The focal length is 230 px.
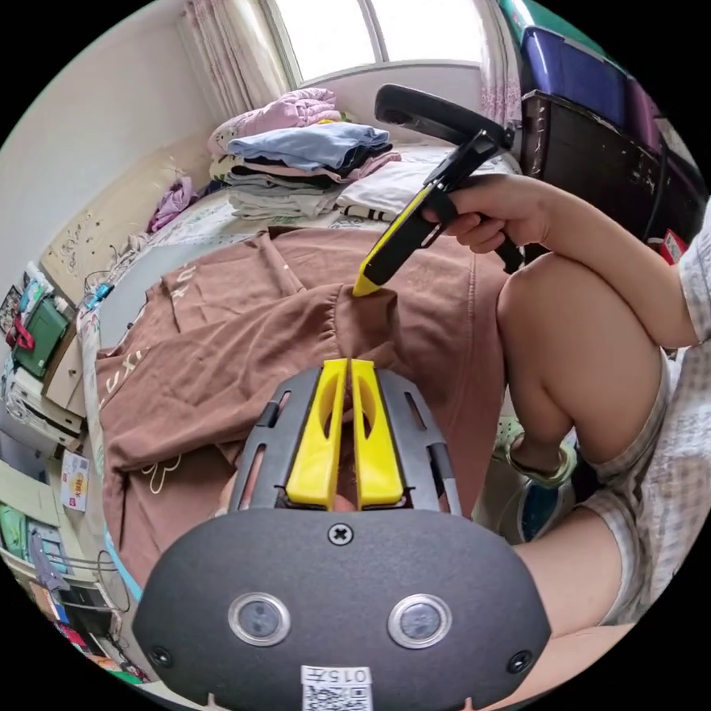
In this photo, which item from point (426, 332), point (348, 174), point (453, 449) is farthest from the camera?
point (348, 174)

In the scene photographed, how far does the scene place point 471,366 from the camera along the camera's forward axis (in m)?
0.19

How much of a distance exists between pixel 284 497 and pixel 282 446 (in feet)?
0.06

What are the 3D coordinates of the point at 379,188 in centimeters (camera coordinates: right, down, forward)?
(5.3, -34.6, 39.4)

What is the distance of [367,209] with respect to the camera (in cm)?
39.4

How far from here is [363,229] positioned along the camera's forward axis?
0.38 meters

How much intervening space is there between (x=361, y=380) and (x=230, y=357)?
18.5 cm

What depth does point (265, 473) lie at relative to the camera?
63 millimetres

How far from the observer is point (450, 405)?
0.17 m

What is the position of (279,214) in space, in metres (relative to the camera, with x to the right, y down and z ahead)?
(-0.194, -0.366, 0.499)

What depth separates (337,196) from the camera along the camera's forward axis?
17.24 inches

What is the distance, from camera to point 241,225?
0.53m

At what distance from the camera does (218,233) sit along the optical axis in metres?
0.55

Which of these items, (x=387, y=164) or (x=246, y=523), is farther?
(x=387, y=164)

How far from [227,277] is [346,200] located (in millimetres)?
282

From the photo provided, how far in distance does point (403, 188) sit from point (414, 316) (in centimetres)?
34.1

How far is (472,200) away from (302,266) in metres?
0.26

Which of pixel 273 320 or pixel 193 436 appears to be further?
pixel 273 320

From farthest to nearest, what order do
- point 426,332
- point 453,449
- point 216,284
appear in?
point 216,284 → point 426,332 → point 453,449

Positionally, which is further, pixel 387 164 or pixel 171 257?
pixel 171 257

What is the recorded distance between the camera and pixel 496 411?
17.9 cm

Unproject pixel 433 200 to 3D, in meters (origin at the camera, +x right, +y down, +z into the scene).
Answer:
(0.055, -0.108, 0.131)

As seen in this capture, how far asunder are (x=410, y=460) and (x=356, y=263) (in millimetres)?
284
